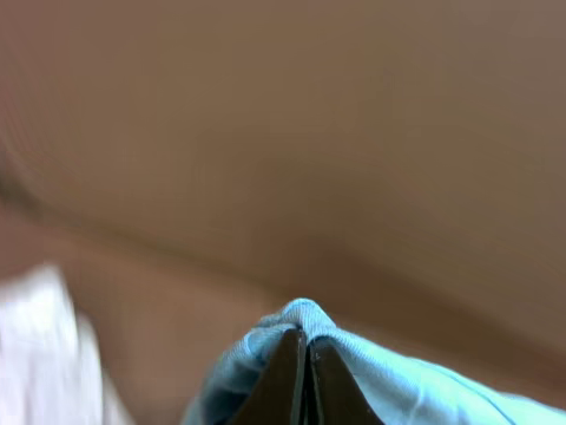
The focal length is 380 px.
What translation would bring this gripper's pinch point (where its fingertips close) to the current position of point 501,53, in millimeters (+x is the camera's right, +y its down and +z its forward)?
(142, -141, 151)

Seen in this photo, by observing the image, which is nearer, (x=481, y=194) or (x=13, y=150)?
(x=481, y=194)

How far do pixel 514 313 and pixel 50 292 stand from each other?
52.6 cm

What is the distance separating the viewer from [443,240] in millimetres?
385

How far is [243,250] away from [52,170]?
27.3cm

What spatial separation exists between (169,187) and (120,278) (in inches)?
7.04

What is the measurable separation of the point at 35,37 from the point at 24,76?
0.061 m

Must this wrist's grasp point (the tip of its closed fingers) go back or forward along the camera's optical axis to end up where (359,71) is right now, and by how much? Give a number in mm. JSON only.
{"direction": "forward", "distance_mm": 194}

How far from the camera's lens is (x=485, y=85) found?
0.264 meters

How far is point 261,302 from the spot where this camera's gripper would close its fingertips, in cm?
48.2

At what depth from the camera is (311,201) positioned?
40.7 centimetres

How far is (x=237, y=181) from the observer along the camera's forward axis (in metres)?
0.422

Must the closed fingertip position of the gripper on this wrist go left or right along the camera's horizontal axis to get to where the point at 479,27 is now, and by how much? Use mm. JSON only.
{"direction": "right", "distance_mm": 123}

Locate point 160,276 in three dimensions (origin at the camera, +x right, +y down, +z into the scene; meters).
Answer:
(-0.176, 0.093, 0.568)

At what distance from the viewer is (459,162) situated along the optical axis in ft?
1.034

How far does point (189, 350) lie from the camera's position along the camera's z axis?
1.665 feet

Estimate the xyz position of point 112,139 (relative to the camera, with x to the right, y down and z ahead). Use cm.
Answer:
(-18.9, -8.1, 44.0)

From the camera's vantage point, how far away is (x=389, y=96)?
295 millimetres

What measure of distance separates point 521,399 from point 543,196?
1.271 feet

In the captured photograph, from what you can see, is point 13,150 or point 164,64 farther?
point 13,150

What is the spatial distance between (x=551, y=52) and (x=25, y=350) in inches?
20.24

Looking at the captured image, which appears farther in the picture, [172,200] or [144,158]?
[172,200]

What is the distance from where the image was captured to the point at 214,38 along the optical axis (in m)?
0.311

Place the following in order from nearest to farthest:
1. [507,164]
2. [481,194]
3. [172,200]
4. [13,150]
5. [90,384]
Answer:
1. [507,164]
2. [481,194]
3. [90,384]
4. [172,200]
5. [13,150]

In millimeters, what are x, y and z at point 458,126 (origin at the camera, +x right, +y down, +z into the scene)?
(139, -68, 293)

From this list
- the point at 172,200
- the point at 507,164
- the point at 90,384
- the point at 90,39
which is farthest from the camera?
the point at 172,200

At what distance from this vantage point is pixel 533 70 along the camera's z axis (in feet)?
0.809
